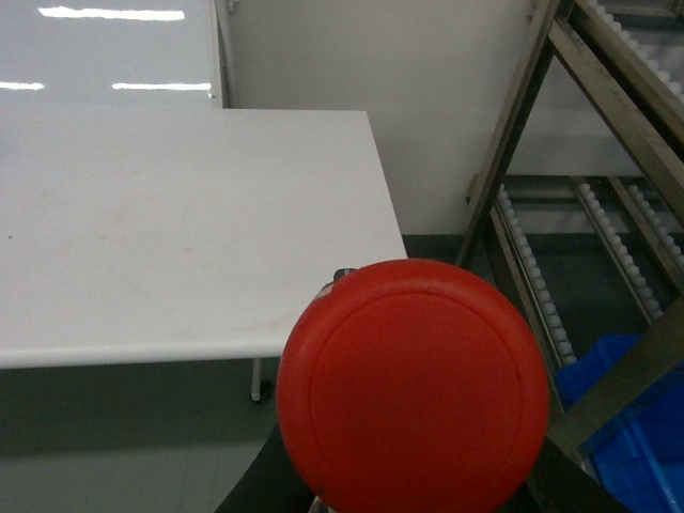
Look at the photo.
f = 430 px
closer to camera (the point at <607, 97> vs the point at <22, 189>) = point at <22, 189>
true distance the point at <70, 281> to the point at <22, 189> (inches) = 8
the point at <189, 74> observed depth (inches) = 29
the point at <70, 281> z distance from camera (inches) = 18
the point at <331, 243> observed depth (inches) = 21
